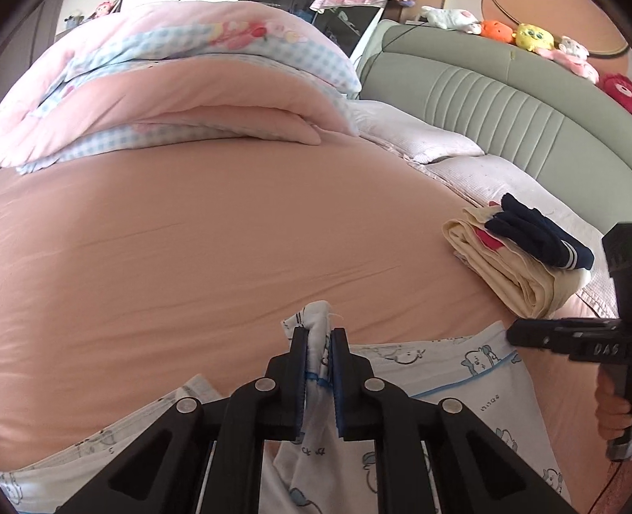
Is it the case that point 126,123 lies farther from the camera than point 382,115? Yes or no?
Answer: no
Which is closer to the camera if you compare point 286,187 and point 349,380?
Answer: point 349,380
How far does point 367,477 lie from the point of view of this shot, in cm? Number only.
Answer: 9.7
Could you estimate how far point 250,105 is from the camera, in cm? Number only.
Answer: 46.0
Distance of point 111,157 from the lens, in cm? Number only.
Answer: 40.5
